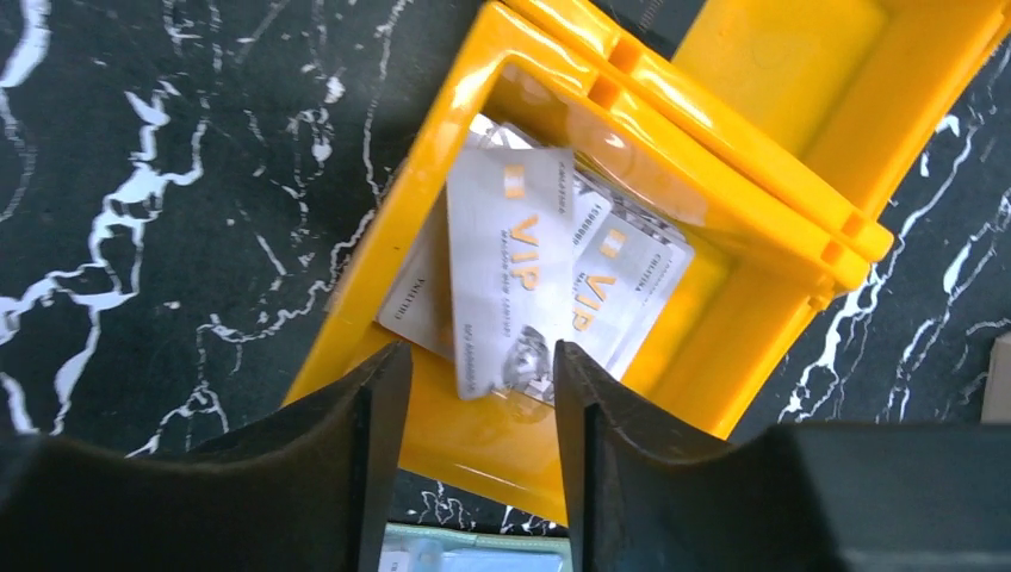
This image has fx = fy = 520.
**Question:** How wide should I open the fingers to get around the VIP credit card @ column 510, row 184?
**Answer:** Around 5 centimeters across.

